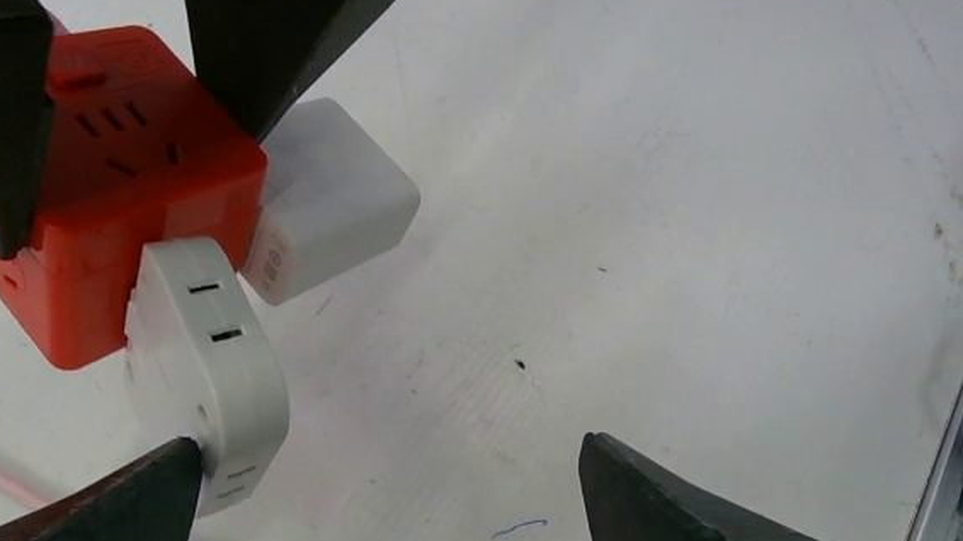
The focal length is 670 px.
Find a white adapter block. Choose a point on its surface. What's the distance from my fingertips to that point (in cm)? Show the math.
Where the fingertips would meet: pixel (392, 450), depth ≈ 14.8 cm
White adapter block: pixel (205, 378), depth ≈ 13.8 cm
Ahead = object depth − fingertip depth = 13.8 − 14.8 = -1.0 cm
Right of the fingertips ≈ -3.8 cm
Down from the fingertips ≈ -1.7 cm
Total distance = √(ahead² + right² + down²) = √((-1.0)² + (-3.8)² + (-1.7)²) = 4.3 cm
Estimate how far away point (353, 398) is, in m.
0.313
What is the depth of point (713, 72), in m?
0.388
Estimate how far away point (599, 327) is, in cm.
32.0
